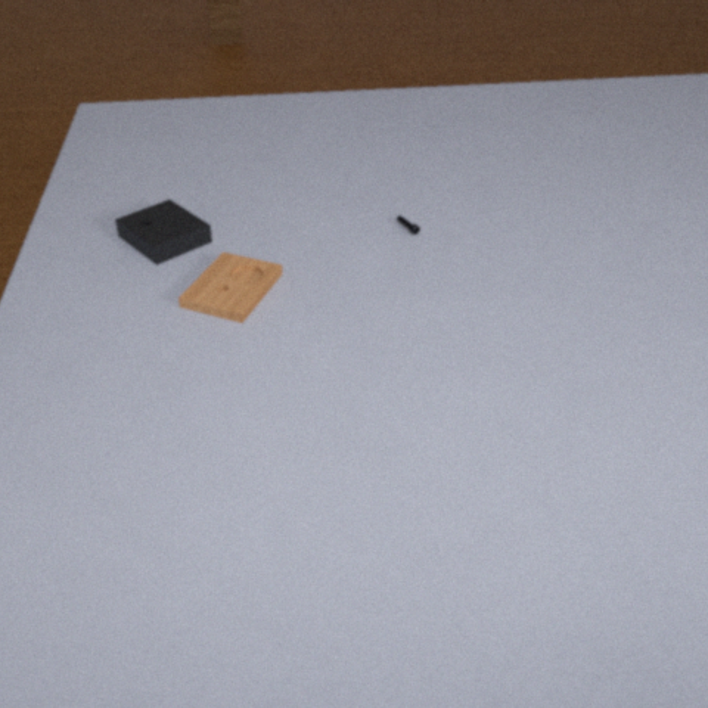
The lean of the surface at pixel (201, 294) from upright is 89°.
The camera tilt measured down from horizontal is 39°.
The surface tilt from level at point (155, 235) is 0°.
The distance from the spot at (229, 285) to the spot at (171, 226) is 10.4 centimetres.
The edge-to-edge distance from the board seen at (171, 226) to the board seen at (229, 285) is 3.4 centimetres.
